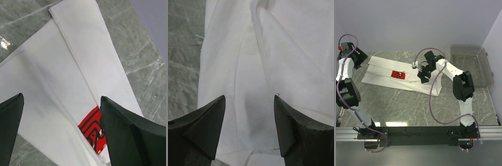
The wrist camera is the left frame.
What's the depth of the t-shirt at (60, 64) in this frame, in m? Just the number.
0.305
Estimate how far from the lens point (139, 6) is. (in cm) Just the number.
36.2
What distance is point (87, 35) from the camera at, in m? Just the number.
0.321
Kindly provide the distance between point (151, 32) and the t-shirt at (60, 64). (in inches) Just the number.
10.4
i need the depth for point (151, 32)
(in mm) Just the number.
412
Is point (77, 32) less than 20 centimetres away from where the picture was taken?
No.
